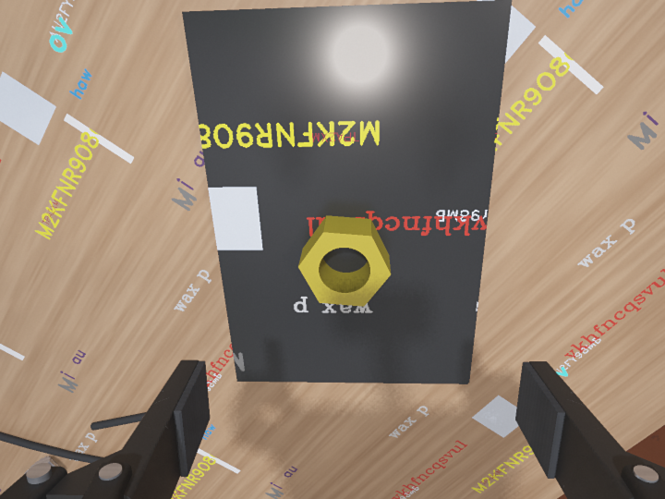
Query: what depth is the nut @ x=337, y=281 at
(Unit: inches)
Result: 10.0
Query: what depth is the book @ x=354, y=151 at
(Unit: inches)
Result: 9.3
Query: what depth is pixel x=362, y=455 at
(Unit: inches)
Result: 13.3
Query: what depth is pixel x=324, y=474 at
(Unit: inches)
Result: 13.7
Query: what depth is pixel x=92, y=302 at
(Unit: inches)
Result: 11.6
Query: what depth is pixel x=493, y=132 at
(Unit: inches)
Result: 9.0
